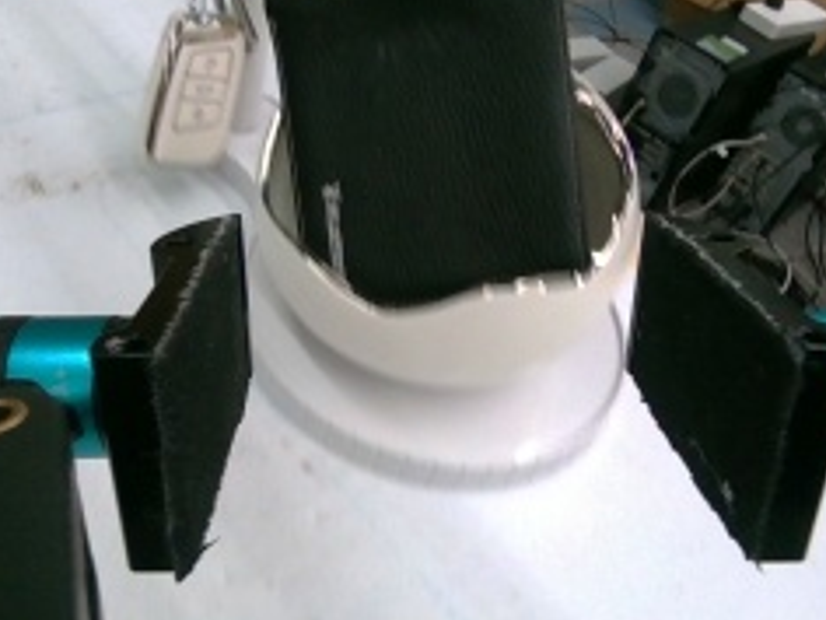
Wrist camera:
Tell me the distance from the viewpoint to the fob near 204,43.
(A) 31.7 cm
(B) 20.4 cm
(A)
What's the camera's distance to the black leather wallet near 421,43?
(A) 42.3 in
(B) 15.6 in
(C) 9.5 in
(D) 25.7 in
(C)
